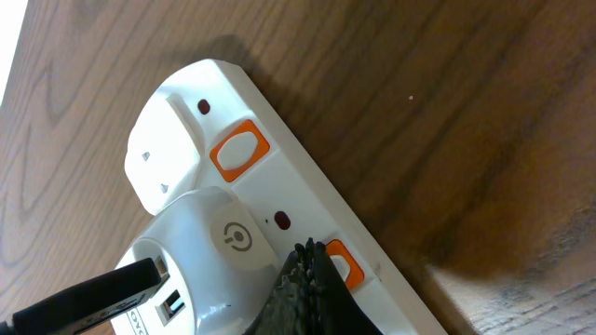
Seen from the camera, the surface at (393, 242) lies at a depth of 10.9 cm.
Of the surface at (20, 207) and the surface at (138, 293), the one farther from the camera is the surface at (20, 207).
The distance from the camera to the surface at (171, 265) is 8.2 cm.
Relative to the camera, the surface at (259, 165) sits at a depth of 11.2 cm.
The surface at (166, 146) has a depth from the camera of 12.6 cm.
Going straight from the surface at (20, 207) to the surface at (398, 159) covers 38.1 cm.
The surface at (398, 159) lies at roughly 10.6 cm from the camera.
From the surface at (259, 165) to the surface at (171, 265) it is 4.5 cm.
